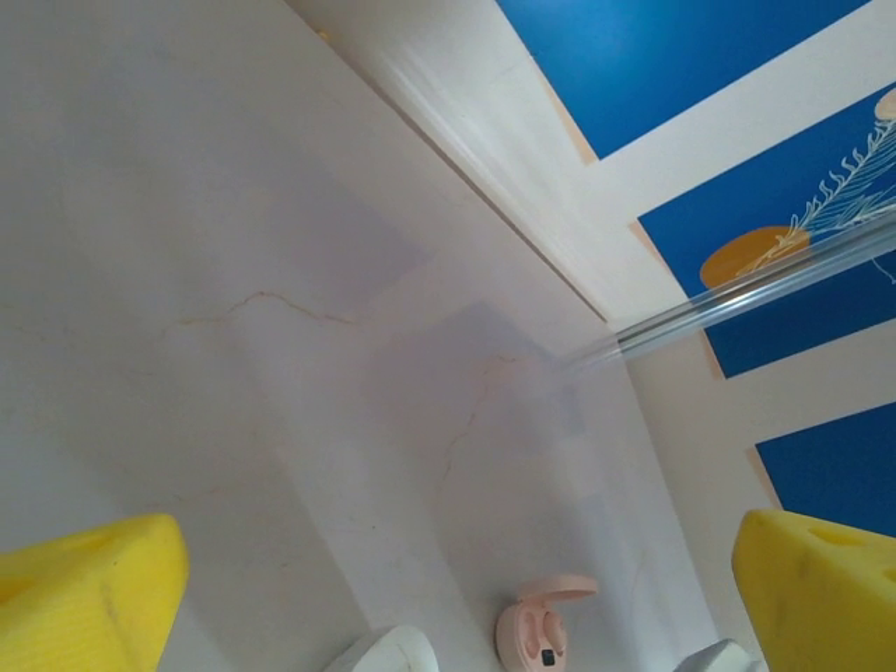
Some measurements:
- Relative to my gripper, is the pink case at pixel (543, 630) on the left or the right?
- From what I can see, right.
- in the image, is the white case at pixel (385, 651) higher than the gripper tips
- No.
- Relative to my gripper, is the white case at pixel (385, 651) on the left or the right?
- From what I can see, left.
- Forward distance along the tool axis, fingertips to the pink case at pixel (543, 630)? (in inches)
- About 5.8 in along the axis.
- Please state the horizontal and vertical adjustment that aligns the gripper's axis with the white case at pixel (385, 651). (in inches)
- Shift 1.0 in to the left and 5.0 in down.
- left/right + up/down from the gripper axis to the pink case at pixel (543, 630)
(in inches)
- The alignment correction needed for the pink case at pixel (543, 630) in gripper coordinates is 2.1 in to the right and 8.9 in down.
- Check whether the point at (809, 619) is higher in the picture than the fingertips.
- No.
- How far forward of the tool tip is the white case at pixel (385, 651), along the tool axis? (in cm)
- Estimated 6.6 cm.
